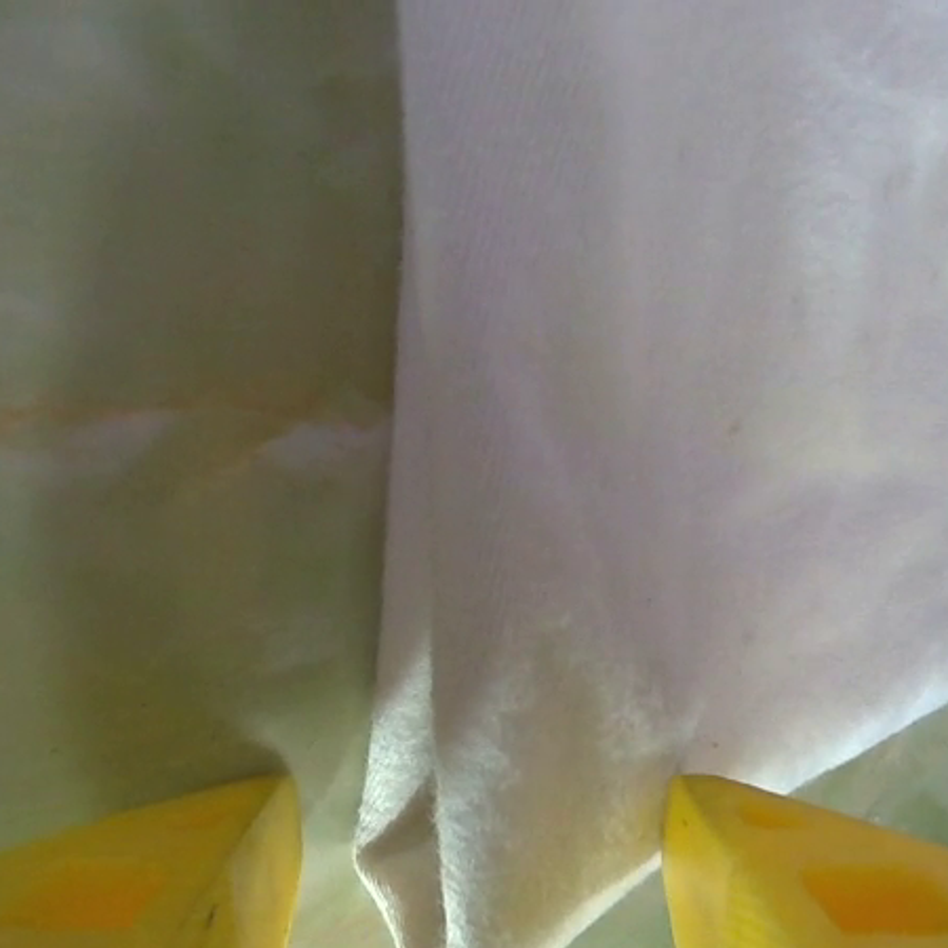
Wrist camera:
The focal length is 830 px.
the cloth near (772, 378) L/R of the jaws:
Right.
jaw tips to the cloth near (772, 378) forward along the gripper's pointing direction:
26 mm.
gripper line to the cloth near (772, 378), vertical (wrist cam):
Up by 37 mm.
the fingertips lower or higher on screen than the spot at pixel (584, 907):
Higher.
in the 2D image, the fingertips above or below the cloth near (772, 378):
Below.
